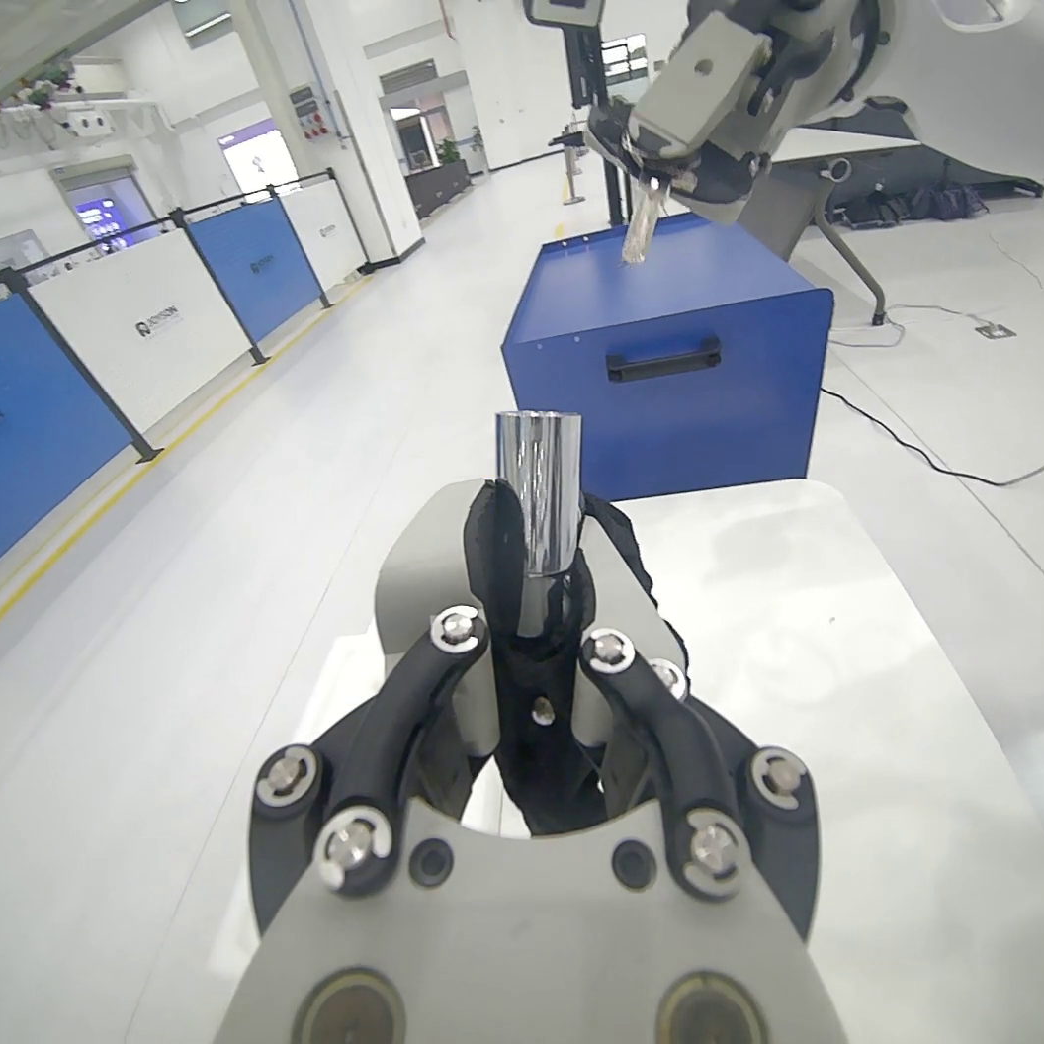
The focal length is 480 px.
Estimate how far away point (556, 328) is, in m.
0.625
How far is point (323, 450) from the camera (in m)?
2.390
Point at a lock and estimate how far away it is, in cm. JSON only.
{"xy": [537, 503], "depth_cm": 11.3}
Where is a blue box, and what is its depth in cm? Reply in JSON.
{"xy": [673, 336], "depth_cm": 58.4}
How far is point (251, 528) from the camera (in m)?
1.991
